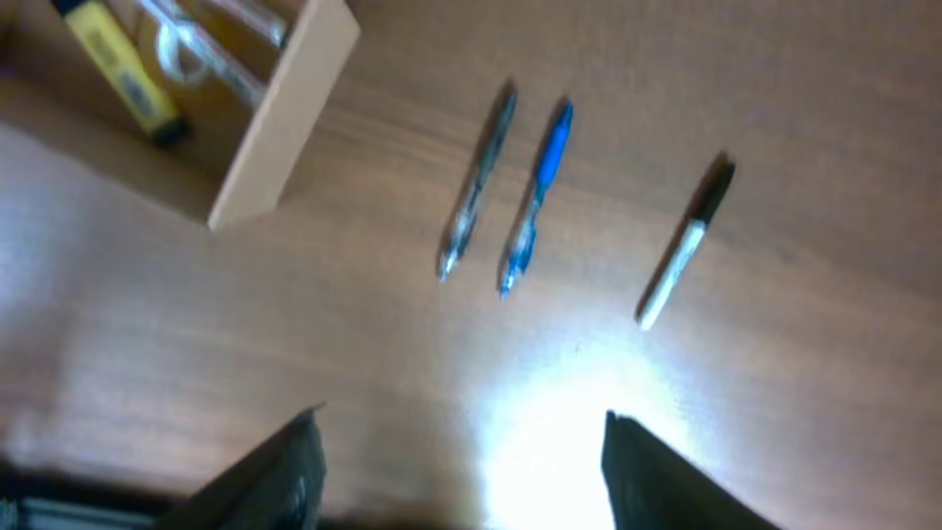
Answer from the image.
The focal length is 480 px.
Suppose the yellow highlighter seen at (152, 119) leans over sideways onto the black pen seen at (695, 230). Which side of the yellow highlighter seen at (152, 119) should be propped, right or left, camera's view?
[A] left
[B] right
B

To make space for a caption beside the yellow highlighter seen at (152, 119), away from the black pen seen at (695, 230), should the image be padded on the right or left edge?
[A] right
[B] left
B

